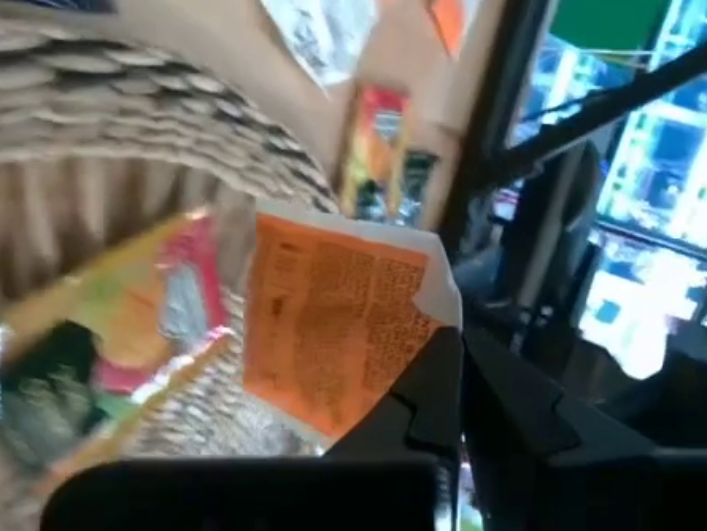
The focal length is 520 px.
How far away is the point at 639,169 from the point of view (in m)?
2.724

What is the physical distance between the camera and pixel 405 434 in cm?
6.2

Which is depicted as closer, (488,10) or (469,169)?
(488,10)

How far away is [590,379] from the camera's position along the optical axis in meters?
0.398

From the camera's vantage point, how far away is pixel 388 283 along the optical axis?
0.119 meters

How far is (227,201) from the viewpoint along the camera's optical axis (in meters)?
0.193

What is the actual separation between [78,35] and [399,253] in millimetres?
90

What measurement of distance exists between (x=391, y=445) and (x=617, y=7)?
2685mm

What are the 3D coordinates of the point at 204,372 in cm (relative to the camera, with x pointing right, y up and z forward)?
(-5.9, -4.3, 21.8)

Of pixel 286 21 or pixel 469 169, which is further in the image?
pixel 469 169

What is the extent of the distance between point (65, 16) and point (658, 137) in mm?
3141

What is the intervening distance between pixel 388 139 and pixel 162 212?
0.156m

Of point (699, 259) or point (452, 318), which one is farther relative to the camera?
point (699, 259)

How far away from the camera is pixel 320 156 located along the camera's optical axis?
0.239m

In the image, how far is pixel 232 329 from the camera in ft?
0.728

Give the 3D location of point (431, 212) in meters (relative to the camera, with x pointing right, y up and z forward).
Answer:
(0.064, 0.043, 0.411)

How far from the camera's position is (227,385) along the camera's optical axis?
0.235m

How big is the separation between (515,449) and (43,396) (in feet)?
0.448

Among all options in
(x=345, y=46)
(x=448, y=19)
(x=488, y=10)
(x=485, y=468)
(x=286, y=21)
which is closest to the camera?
(x=485, y=468)

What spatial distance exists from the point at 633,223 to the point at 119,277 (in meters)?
3.120

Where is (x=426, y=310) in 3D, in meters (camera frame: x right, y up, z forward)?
(0.017, -0.010, 0.114)

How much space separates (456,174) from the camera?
0.427 metres

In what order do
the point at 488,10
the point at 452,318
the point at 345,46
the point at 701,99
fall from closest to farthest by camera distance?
the point at 452,318 < the point at 345,46 < the point at 488,10 < the point at 701,99
